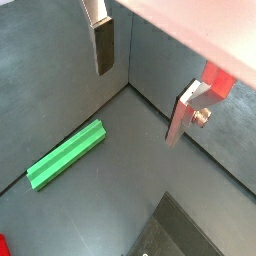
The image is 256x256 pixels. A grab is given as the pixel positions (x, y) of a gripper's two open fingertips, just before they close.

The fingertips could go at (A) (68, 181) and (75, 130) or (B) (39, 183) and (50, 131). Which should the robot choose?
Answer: A

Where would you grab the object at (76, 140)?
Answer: [[64, 183], [74, 133]]

